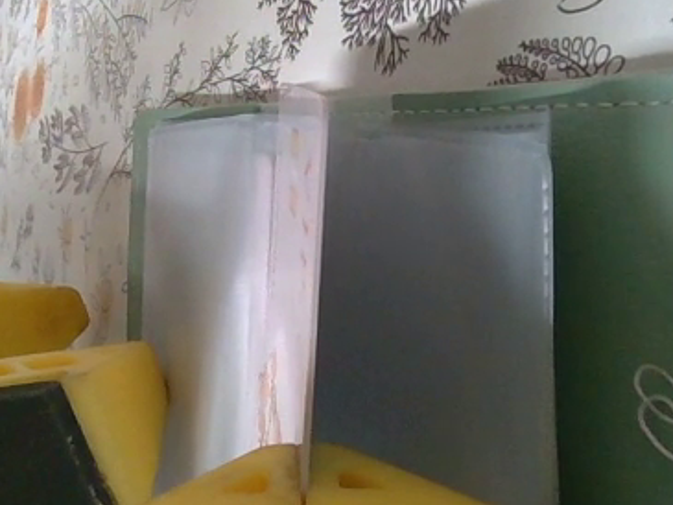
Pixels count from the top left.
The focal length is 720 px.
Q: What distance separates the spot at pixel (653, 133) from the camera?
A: roughly 7.7 centimetres
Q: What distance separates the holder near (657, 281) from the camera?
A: roughly 7.7 centimetres
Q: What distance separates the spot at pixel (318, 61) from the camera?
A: roughly 13.6 centimetres
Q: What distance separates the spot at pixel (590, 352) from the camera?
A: roughly 8.3 centimetres
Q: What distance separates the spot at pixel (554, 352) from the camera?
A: roughly 8.7 centimetres
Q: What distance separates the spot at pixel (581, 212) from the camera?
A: roughly 8.4 centimetres
